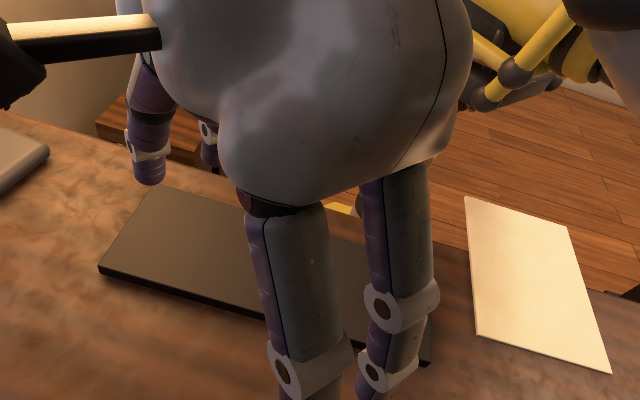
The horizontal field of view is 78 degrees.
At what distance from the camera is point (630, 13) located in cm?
9.0

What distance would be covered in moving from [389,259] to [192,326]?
1.333ft

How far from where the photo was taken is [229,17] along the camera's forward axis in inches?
4.42

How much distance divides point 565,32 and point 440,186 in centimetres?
145.0

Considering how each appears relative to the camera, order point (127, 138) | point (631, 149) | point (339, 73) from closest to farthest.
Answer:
point (339, 73)
point (127, 138)
point (631, 149)

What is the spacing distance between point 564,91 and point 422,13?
3619mm

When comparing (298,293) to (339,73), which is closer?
(339,73)

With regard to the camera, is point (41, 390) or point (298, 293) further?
point (41, 390)

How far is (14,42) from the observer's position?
105mm

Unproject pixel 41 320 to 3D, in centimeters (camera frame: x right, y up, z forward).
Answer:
(-33.3, -14.4, 47.5)

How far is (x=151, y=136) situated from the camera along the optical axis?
0.272m

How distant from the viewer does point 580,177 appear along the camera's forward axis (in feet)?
7.716

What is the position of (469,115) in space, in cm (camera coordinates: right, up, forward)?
(94.9, 53.6, 252.0)

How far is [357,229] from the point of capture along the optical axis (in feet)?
2.241

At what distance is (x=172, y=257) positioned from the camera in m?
0.544

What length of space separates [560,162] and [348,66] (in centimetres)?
272.9

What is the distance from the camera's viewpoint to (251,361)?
501 millimetres

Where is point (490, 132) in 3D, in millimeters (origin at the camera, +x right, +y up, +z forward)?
(1050, 416, 2445)

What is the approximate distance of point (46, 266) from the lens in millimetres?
519

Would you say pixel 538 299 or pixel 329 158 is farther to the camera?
pixel 538 299

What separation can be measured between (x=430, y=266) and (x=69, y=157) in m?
0.648

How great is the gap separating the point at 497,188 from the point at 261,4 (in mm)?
2203

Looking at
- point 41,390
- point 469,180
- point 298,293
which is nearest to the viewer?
point 298,293
